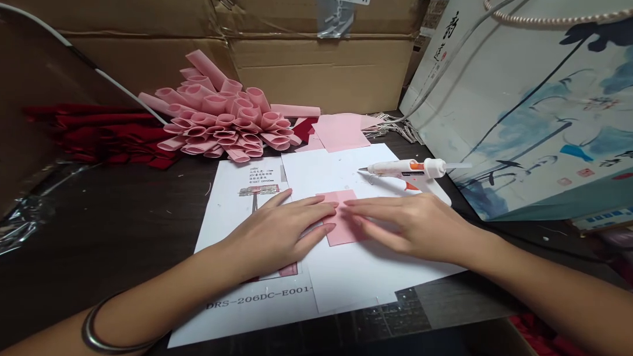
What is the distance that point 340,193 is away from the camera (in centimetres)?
28.3

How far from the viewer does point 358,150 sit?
35.5 cm

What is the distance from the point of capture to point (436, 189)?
0.24 metres

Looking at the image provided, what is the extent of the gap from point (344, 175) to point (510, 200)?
217 mm

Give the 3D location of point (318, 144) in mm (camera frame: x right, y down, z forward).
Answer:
(5, -86, 364)

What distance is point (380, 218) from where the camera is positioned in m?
0.18

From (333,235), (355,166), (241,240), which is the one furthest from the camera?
(355,166)

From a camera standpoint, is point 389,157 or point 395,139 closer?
point 389,157

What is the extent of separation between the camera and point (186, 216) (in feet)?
0.87

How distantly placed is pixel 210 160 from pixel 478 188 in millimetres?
429

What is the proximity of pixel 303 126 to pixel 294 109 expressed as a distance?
0.05 metres

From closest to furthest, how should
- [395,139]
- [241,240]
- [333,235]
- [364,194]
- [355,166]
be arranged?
1. [241,240]
2. [333,235]
3. [364,194]
4. [355,166]
5. [395,139]

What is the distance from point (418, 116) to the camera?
0.40 m

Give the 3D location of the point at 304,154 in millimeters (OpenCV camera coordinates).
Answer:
(-21, -58, 350)

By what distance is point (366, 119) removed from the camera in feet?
1.31

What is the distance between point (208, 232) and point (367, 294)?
210 millimetres

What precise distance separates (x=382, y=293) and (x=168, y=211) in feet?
0.98

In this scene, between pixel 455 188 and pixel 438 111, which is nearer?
pixel 455 188

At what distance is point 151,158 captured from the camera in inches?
13.49

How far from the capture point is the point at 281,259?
7.22 inches

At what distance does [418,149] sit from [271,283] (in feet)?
1.23

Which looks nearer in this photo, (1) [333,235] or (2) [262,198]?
(1) [333,235]

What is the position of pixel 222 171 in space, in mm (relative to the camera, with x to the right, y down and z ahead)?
(-157, -15, 327)
